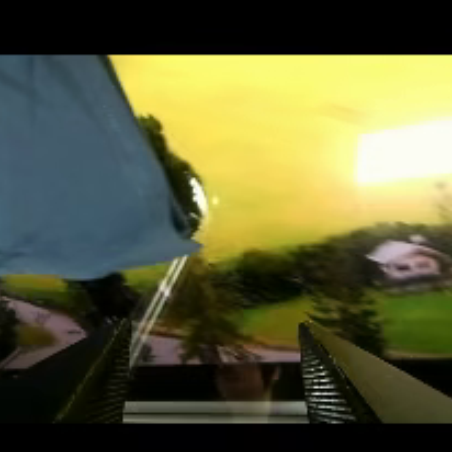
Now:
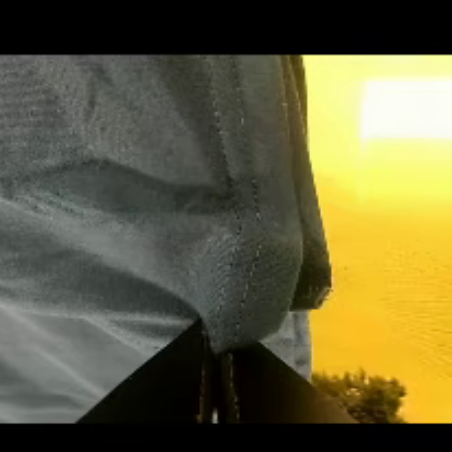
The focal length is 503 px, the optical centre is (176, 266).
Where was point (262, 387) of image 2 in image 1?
on the gripper
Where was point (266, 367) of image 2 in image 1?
on the gripper
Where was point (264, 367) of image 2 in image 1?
on the gripper
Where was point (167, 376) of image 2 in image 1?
on the gripper
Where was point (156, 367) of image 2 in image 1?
on the gripper
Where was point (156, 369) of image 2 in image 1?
on the gripper
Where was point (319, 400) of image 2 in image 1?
on the gripper
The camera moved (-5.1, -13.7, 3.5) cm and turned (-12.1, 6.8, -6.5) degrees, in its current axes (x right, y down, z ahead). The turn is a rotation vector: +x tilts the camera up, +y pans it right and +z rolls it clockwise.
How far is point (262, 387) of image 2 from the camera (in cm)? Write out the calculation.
Match in image 1: it moves with the camera, so can't triangulate
Depth by eye: about 12.0 cm
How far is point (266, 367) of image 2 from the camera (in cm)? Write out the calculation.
Match in image 1: it moves with the camera, so can't triangulate
Depth by eye: about 12.9 cm
